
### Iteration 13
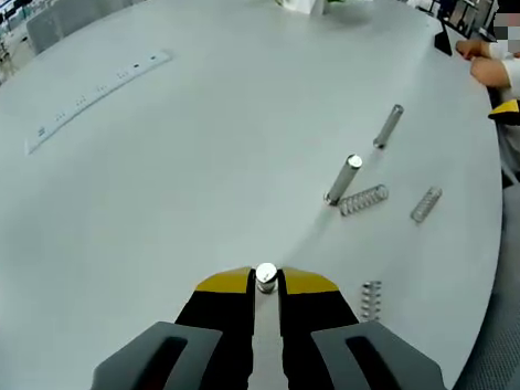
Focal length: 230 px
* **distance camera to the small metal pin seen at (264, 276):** 12.7 cm
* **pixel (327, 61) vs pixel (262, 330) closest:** Pixel (262, 330)

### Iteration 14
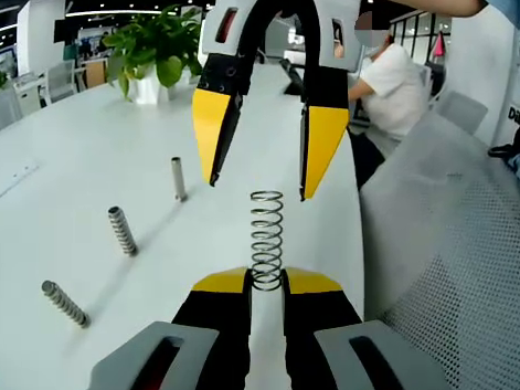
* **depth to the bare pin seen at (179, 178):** 26.8 cm
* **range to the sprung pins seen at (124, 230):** 19.2 cm
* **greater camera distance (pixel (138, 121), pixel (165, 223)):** Pixel (138, 121)

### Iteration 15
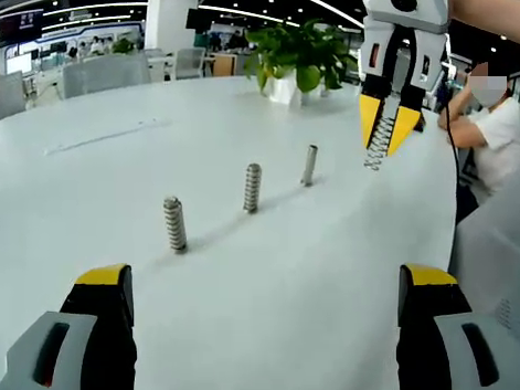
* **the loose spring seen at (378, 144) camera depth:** 19.1 cm
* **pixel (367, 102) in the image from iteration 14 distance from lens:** 84.3 cm
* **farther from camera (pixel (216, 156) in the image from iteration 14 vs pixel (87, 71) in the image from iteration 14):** Pixel (87, 71) in the image from iteration 14
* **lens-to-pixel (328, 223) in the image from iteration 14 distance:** 27.2 cm
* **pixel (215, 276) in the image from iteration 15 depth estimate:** 19.1 cm
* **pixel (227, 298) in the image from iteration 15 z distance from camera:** 17.3 cm
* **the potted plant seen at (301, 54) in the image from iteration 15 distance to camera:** 56.7 cm
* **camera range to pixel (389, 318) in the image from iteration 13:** 15.3 cm
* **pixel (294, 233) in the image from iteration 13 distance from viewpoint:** 19.0 cm
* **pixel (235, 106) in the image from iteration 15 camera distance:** 63.7 cm
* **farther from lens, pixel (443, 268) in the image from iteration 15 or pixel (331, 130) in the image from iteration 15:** Pixel (331, 130) in the image from iteration 15
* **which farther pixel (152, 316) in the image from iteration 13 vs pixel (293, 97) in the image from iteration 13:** Pixel (293, 97) in the image from iteration 13
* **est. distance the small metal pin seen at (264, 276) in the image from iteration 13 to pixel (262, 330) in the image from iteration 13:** 5.9 cm
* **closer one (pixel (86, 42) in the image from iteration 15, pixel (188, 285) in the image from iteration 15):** Pixel (188, 285) in the image from iteration 15
